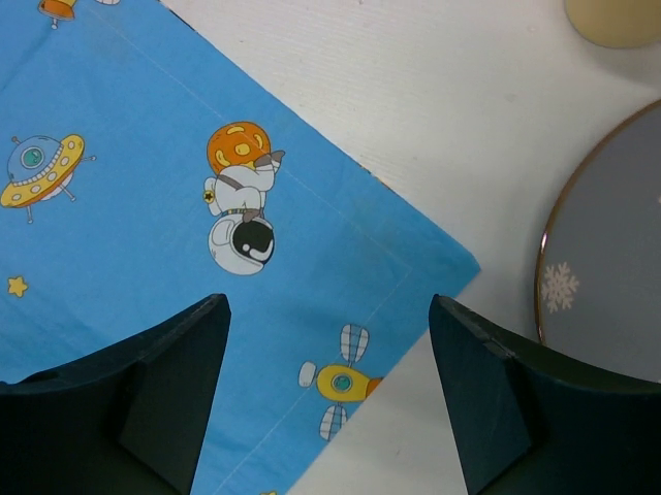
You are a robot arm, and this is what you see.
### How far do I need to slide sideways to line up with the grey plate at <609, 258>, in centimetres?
Something like 14.4 centimetres right.

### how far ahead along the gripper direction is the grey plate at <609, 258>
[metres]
0.049 metres more.

